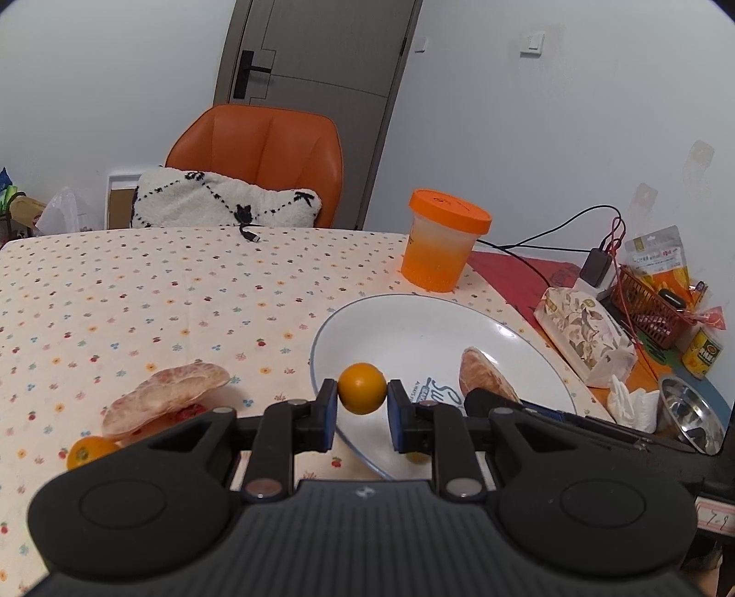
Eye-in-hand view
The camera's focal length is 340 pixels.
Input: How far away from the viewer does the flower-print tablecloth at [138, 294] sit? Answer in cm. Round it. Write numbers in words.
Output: Twenty-seven centimetres
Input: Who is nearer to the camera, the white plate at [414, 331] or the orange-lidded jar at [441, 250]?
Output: The white plate
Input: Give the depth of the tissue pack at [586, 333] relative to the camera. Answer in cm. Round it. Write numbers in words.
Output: Thirty-two centimetres
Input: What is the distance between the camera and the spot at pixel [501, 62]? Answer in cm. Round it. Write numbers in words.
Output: Eighty-nine centimetres
